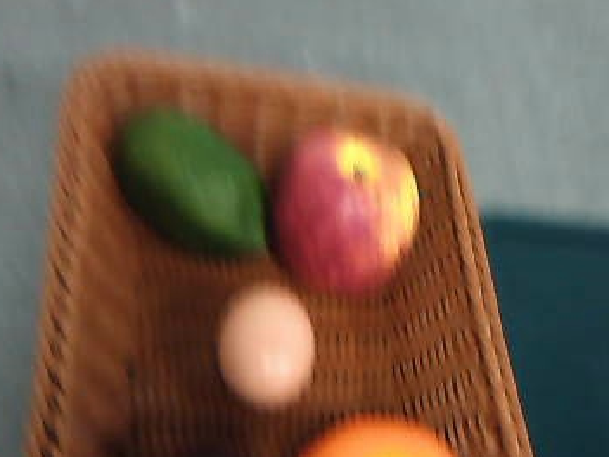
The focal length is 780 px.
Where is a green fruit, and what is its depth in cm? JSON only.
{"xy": [187, 180], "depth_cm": 35.6}
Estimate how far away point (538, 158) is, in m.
0.524
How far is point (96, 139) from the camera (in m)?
0.355
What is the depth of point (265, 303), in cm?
35.1
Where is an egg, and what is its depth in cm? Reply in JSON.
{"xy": [269, 340], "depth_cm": 34.0}
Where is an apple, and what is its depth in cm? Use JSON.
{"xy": [348, 203], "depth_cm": 35.3}
